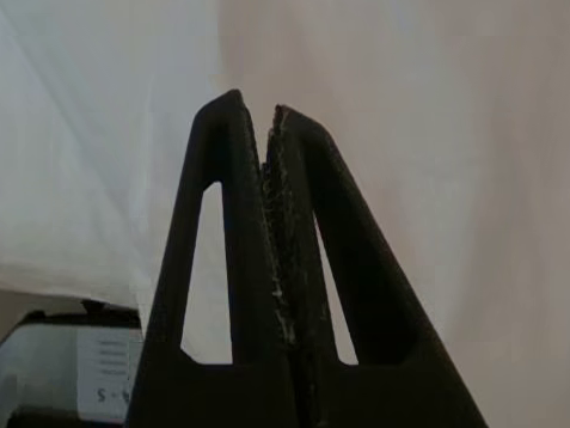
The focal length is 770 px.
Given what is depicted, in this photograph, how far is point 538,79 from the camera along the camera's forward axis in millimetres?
288

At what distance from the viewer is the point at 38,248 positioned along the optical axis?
1.539 ft

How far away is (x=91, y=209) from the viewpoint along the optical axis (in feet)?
1.48

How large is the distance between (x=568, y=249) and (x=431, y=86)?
8.0cm

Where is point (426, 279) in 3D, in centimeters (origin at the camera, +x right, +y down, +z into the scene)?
(5.3, 2.5, 30.6)

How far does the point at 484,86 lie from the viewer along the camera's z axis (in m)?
0.29

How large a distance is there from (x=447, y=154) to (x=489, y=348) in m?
0.08

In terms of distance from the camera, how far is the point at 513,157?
296mm

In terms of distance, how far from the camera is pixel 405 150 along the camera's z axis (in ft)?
0.98

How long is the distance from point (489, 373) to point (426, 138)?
95 millimetres

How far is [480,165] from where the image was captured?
29.8 cm

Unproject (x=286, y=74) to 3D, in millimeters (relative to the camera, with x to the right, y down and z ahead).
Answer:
(0, -55, 305)

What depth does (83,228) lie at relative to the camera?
457 mm

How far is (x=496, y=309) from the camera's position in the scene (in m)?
0.31

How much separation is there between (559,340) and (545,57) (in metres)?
0.11

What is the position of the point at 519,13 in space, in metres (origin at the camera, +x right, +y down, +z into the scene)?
(0.084, -0.072, 0.283)
